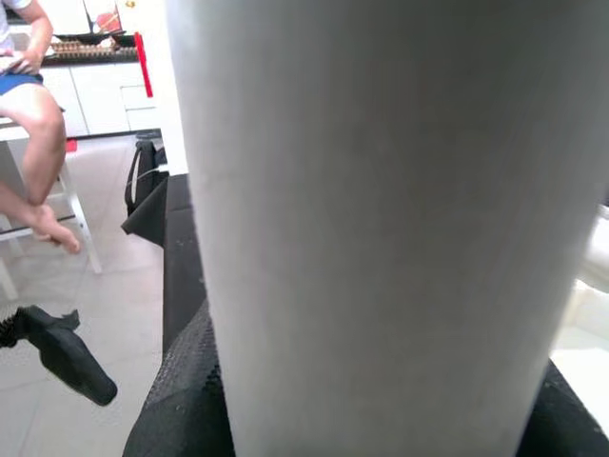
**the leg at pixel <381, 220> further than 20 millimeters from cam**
Yes.

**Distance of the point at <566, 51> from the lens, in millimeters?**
About 39 millimeters.

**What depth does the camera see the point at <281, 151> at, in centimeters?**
About 4.3 centimeters.

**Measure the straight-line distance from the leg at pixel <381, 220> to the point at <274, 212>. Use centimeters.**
About 1.2 centimeters.

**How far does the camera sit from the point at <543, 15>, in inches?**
About 1.5 inches.

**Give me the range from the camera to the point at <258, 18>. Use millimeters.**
About 39 millimeters.

